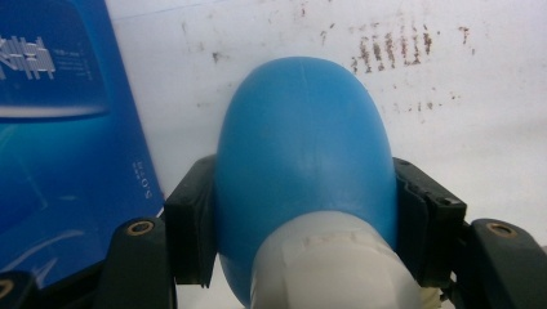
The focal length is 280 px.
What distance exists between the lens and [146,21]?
0.219 metres

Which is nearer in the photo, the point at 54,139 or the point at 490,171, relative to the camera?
the point at 54,139

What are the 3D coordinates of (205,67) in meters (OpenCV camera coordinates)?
(-0.056, -0.073, 0.232)

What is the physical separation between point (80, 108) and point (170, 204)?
127mm

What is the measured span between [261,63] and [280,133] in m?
0.171

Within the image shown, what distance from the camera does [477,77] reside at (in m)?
0.253

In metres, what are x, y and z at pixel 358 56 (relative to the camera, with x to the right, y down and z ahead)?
(0.072, -0.085, 0.239)

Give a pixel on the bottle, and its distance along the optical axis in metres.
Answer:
[303, 155], 0.076 metres

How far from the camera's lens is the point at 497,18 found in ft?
0.787

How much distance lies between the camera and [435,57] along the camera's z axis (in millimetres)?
245

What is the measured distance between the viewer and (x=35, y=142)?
12.3 centimetres

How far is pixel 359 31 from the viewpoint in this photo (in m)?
0.234

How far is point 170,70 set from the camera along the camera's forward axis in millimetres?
230

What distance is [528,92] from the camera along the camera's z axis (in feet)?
0.855

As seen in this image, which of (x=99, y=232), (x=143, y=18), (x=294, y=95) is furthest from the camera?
(x=143, y=18)

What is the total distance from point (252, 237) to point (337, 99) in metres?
0.048
